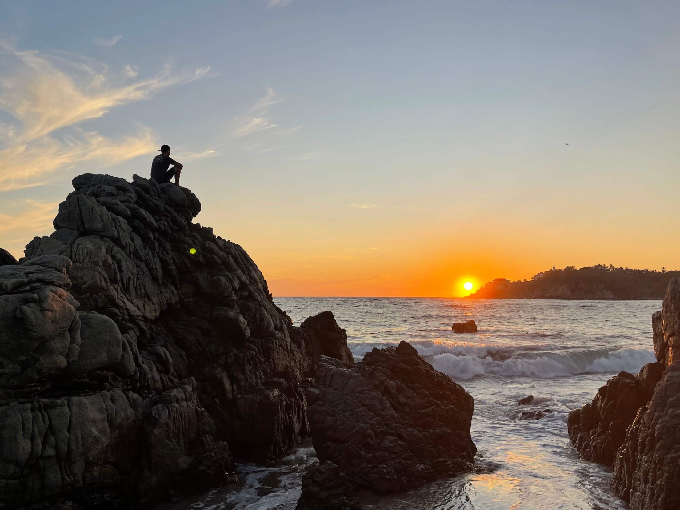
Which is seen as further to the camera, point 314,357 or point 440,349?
point 440,349

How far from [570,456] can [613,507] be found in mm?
3425

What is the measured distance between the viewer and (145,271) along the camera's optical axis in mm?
12658

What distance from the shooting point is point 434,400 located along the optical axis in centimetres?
1226

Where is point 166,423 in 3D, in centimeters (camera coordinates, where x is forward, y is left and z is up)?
(998, 360, -350)

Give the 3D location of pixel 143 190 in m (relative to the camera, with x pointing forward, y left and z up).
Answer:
(14.60, 5.89, 1.92)

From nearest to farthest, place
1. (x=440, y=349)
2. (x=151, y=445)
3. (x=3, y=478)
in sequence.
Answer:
(x=3, y=478)
(x=151, y=445)
(x=440, y=349)

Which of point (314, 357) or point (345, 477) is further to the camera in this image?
point (314, 357)

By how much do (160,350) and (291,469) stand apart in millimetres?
4339

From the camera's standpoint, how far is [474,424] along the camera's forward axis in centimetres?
1601

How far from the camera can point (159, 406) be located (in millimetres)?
10078

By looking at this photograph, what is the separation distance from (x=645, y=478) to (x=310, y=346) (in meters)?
10.9

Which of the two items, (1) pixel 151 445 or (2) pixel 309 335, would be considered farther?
(2) pixel 309 335

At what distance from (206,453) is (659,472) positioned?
8.79 meters

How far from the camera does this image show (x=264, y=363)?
14108 millimetres

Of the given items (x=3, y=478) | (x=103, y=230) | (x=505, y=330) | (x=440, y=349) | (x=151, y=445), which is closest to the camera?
(x=3, y=478)

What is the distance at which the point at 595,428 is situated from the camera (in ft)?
43.0

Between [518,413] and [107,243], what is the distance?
48.3 feet

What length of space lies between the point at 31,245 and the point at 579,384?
24622 millimetres

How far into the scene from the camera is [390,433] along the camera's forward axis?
36.0ft

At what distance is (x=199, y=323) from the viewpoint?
44.1ft

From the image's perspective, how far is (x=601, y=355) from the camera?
33.3 metres

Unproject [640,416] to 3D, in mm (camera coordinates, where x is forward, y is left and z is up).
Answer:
(10234, -6309, -3413)
